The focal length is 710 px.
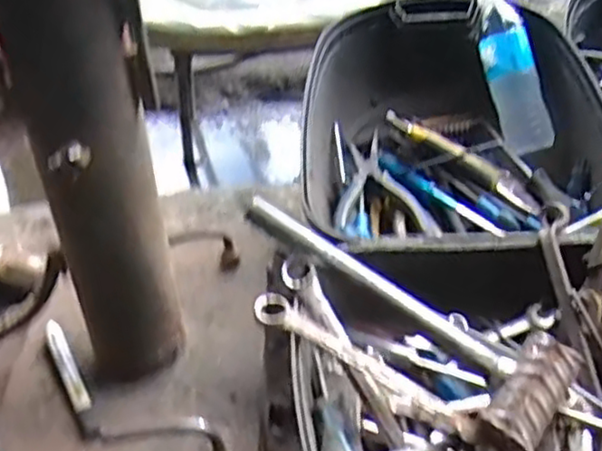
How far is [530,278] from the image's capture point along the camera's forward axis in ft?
2.30

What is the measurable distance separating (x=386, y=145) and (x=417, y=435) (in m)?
0.42

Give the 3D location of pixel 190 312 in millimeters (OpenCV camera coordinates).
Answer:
(-119, 94, 773)

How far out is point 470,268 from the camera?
0.70 meters

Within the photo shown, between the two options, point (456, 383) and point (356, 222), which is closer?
point (456, 383)

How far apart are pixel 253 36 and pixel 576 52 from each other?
0.49 m

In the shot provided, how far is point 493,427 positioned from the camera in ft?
1.90

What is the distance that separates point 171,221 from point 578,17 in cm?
75.8

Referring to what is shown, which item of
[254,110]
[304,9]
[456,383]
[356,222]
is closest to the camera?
[456,383]

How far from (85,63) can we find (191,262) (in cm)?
33.5

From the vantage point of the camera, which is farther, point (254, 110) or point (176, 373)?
point (254, 110)

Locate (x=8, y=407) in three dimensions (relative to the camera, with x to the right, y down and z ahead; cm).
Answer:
(-27.7, 17.2, 68.9)

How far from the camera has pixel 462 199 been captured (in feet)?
2.74

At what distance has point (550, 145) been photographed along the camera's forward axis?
91.0cm

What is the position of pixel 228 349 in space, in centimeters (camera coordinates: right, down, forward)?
(-7.2, 12.3, 71.5)

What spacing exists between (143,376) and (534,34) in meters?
0.61

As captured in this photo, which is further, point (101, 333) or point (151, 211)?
point (101, 333)

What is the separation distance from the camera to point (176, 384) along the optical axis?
2.250ft

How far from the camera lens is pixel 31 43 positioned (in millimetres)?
490

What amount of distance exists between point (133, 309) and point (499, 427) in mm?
330

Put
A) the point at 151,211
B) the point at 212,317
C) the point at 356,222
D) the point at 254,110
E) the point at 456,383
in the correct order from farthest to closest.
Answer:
the point at 254,110 → the point at 356,222 → the point at 212,317 → the point at 456,383 → the point at 151,211

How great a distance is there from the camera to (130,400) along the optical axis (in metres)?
0.68

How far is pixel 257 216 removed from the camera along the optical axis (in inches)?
27.13
